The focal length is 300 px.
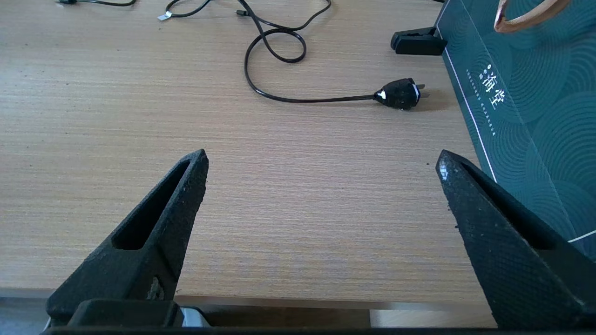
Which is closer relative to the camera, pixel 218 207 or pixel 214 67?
pixel 218 207

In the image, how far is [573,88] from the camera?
224 millimetres

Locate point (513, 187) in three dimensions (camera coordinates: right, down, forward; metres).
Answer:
(0.202, 0.018, 0.280)

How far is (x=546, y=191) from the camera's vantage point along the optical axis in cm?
24.5

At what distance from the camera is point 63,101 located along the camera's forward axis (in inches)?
13.13

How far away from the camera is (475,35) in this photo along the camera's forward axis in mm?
343

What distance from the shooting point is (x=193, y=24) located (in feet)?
1.356

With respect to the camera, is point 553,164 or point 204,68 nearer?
point 553,164

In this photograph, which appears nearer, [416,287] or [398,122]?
[416,287]

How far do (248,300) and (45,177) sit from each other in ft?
0.750

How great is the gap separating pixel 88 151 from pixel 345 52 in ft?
1.067

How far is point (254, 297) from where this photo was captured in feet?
0.802

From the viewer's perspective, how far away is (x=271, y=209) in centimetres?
28.3

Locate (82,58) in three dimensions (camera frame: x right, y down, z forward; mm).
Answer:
(-270, -136, 369)

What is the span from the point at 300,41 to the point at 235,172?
8.39 inches

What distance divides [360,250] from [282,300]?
0.262 feet

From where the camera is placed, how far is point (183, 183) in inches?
3.70

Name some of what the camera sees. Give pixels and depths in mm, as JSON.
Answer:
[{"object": "dark green box", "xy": [525, 93], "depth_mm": 269}]
